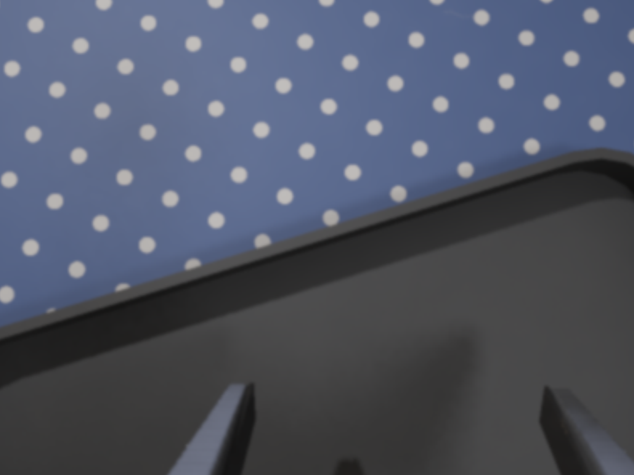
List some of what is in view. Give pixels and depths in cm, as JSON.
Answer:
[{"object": "tray", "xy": [361, 421], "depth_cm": 19.5}]

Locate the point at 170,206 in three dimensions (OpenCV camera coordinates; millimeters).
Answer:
(-48, -10, 210)

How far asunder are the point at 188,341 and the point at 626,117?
6.45 inches

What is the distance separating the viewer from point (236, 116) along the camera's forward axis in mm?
212

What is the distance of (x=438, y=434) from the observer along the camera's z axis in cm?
19.3

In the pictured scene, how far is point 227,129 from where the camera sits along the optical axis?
0.212 meters

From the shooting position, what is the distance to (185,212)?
21.0 centimetres

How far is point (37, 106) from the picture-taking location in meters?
0.218

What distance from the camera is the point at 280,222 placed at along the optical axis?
20.7cm

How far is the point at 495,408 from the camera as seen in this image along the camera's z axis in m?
0.192

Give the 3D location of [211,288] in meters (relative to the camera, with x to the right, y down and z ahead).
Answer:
(-0.034, 0.016, 0.203)

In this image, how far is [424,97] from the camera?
208 millimetres
